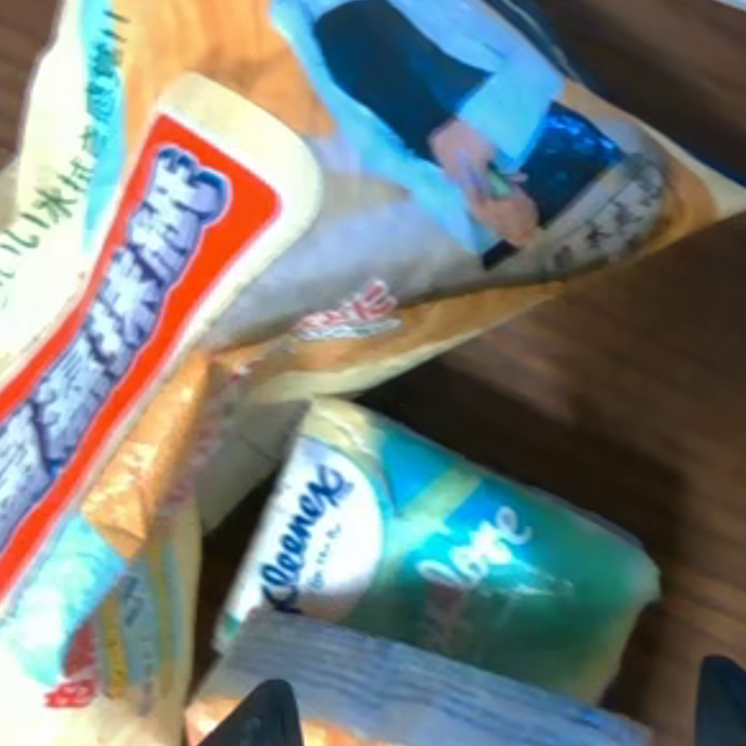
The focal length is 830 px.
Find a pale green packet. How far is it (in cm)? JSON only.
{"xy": [420, 550], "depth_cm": 15.4}
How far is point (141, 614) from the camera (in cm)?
12.7
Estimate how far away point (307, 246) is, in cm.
11.1
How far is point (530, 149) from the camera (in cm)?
12.5
